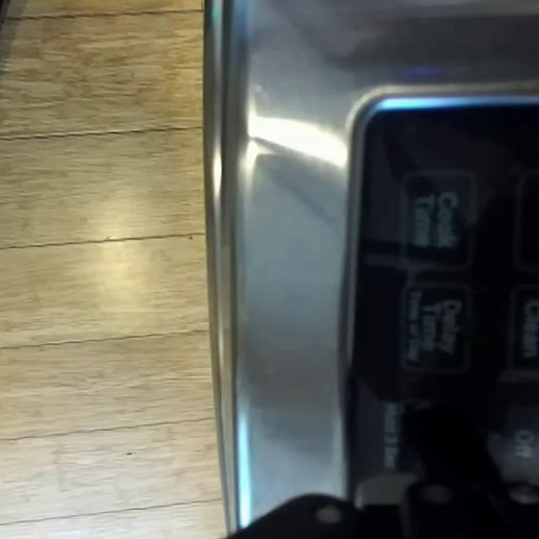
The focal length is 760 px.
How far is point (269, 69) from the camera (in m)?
0.155
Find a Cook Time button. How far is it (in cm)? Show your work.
Pixel: (438, 191)
Edge pixels: (437, 265), (439, 171)
Span in pixels = √((439 - 437)² + (265 - 171)²) = 94 px
True span ≈ 1.9 cm
Depth = focal length × true span / span in pixels = 760 × 1.9 / 94 = 15.4 cm
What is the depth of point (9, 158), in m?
0.966
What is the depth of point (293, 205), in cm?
16.3
